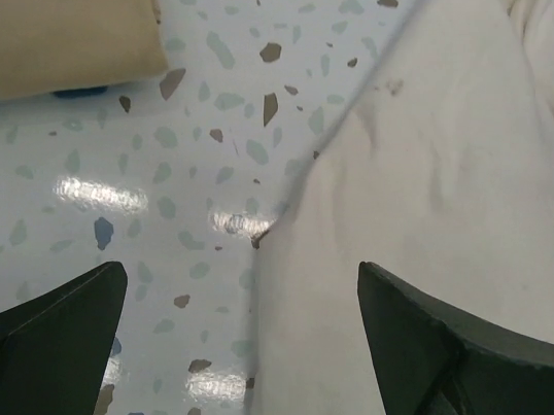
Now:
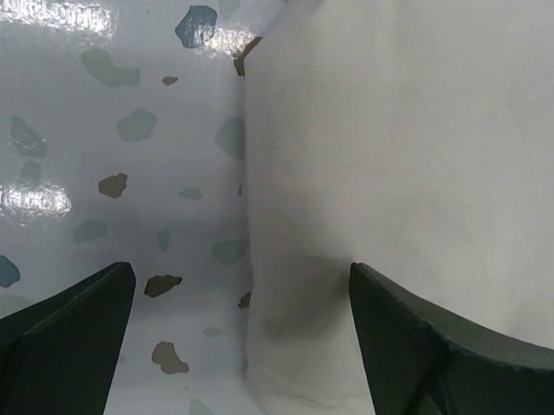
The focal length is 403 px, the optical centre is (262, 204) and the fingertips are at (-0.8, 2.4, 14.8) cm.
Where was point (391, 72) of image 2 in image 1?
[335, 252]
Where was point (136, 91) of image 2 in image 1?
[201, 252]
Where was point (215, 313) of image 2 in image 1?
[230, 391]
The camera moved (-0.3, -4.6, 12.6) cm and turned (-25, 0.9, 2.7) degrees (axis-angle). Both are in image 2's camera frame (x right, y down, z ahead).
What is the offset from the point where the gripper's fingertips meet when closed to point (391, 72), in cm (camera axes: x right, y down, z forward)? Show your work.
Match in image 1: (335, 252)
Lens distortion: small
Without the rotation = (335, 252) rotated by (25, -0.9, -2.7) degrees = (330, 68)
Disparity in x = 330 - 391 = -61 px
Pixels from centre = 330 - 262 = 68 px
Depth = (focal length * move right - pixels from centre * move ahead) / disparity = (403 * (-0.3) - 68 * 12.6) / (-61) = (-120.9 - 856.8) / (-61) = -977.7 / (-61) = 16.0 cm
Right of the camera = (x - centre x) * depth / focal length = (391 - 262) * 16.0 / 403 = 5.1 cm
Down from the camera = (y - centre y) * depth / focal length = (72 - 204) * 16.0 / 403 = -5.2 cm
From the fingertips = (right, down, depth) - fingertips = (5.1, -5.2, 16.0) - (-0.8, 2.4, 14.8) = (5.9, -7.6, 1.2) cm
Between the fingers? no
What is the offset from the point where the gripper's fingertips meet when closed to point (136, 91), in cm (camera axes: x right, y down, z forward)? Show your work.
Match in image 1: (201, 252)
Lens distortion: small
Without the rotation = (201, 252) rotated by (25, -0.9, -2.7) degrees = (190, 75)
Disparity in x = 190 - 136 = 54 px
Pixels from centre = 190 - 262 = -72 px
Depth = (focal length * move right - pixels from centre * move ahead) / disparity = (403 * (-0.3) - (-72) * 12.6) / 54 = (-120.9 - (-907.2)) / 54 = 786.3 / 54 = 14.6 cm
Right of the camera = (x - centre x) * depth / focal length = (136 - 262) * 14.6 / 403 = -4.6 cm
Down from the camera = (y - centre y) * depth / focal length = (91 - 204) * 14.6 / 403 = -4.1 cm
From the fingertips = (right, down, depth) - fingertips = (-4.6, -4.1, 14.6) - (-0.8, 2.4, 14.8) = (-3.8, -6.5, -0.2) cm
Between the fingers? no
